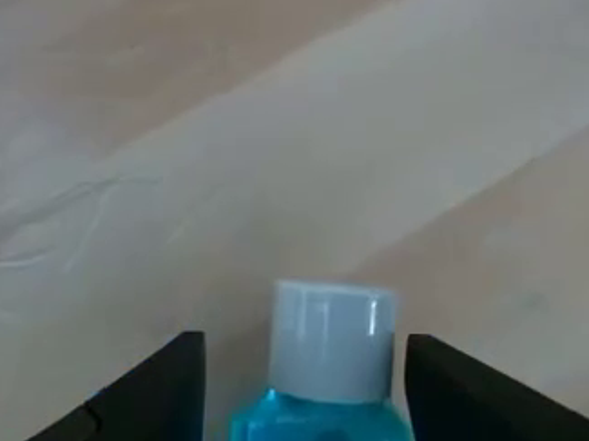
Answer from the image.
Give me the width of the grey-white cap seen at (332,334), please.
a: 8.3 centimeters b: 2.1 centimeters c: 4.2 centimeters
b
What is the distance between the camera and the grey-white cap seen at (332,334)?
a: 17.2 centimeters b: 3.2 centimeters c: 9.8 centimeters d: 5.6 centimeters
c
